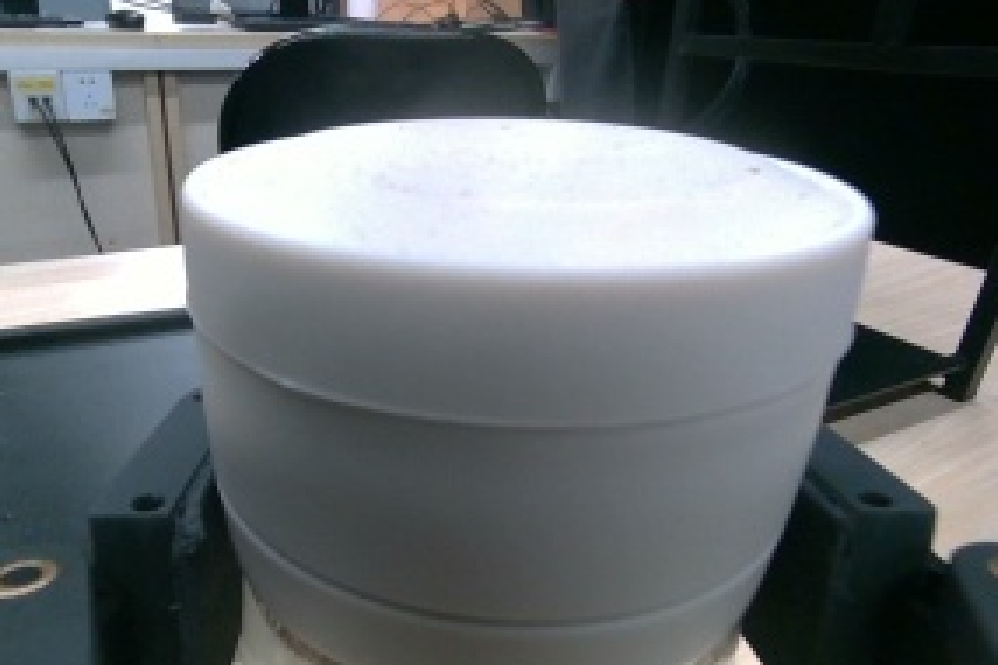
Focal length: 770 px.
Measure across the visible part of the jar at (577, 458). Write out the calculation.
Real size: about 5.5 cm
Edge pixels: (211, 458), (807, 458)
Size in pixels = 807 - 211 = 596 px
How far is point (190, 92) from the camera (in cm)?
147.2
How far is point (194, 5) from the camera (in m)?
1.782
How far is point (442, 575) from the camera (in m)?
0.062
